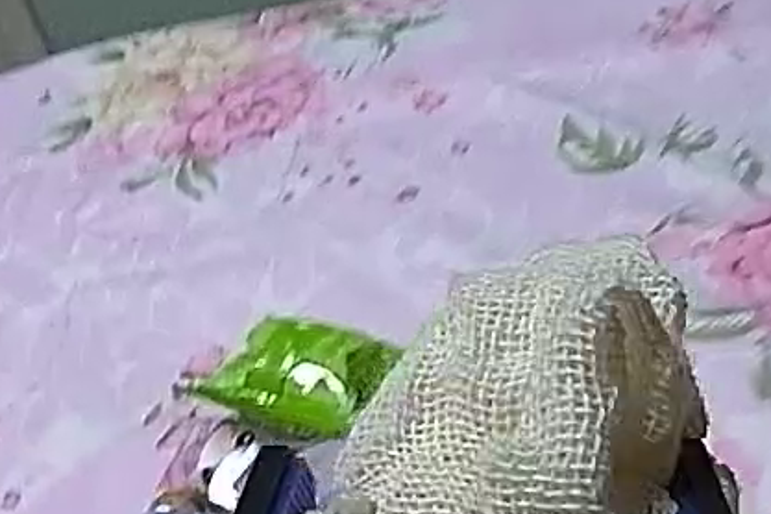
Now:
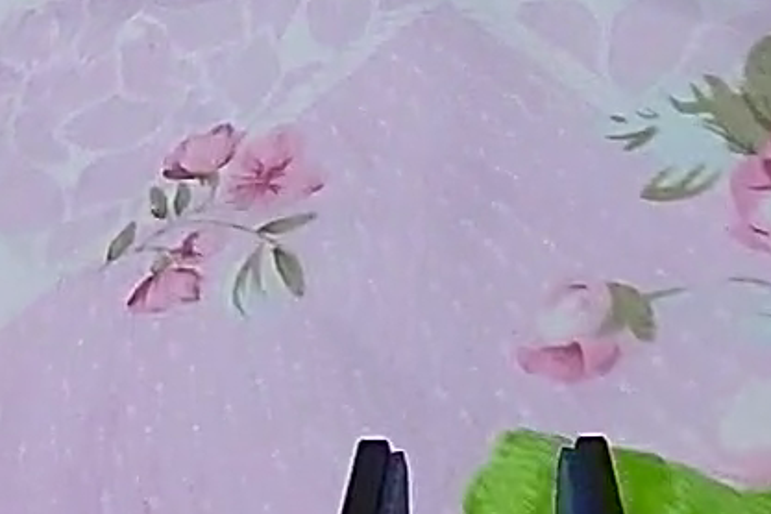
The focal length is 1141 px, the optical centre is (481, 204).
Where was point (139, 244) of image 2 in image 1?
[164, 415]
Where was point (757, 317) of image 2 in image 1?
hidden
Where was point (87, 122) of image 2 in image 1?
[130, 347]
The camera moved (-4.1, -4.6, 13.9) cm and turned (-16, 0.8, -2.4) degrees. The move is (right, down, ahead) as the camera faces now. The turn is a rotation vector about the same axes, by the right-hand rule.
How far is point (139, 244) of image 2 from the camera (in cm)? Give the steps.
In image 1: (164, 415)
Lens distortion: too large to triangulate
Depth ~ 22.4 cm
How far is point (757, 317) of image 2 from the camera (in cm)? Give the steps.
In image 1: hidden, so can't triangulate
Depth ~ 18.1 cm
